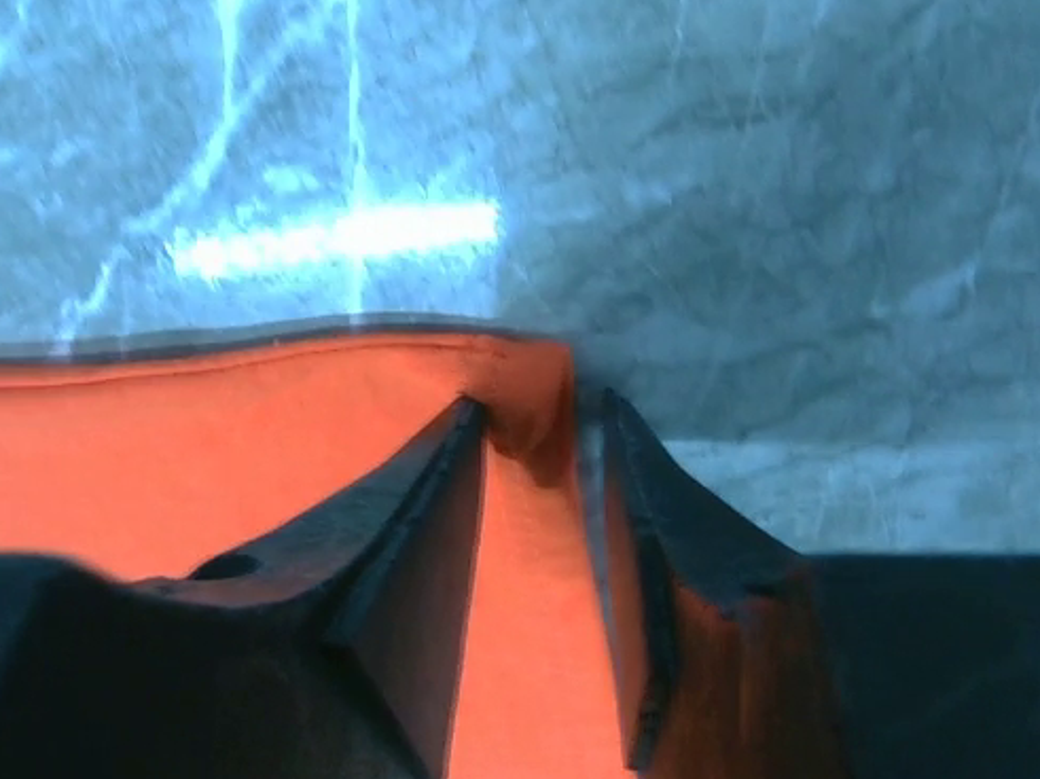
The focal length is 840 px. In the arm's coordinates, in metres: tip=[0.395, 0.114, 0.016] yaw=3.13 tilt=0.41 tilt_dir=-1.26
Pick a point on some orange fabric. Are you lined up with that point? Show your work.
Orange fabric: at (136, 470)
Spot straight below the gripper: (541, 411)
Error right in the image ≈ -0.086 m
Error up in the image ≈ -0.022 m
Image right, in the arm's axes = (cos(yaw), sin(yaw)) = (cos(3.13), sin(3.13)) = (-1.000, 0.012)
Image up, in the arm's axes = (-sin(yaw), cos(yaw)) = (-0.012, -1.000)
Move = error right × image right + error up × image up = -0.086 × (-1.000, 0.012) + (-0.022) × (-0.012, -1.000) = (0.086, 0.021) m
Goal = tip + move = (0.395, 0.114) + (0.086, 0.021) = (0.481, 0.135) m
Length of the move = √(0.086² + 0.021²) = 0.089 m
Lined up (within 0.02 m)? 0.089 ≥ 0.02, so no
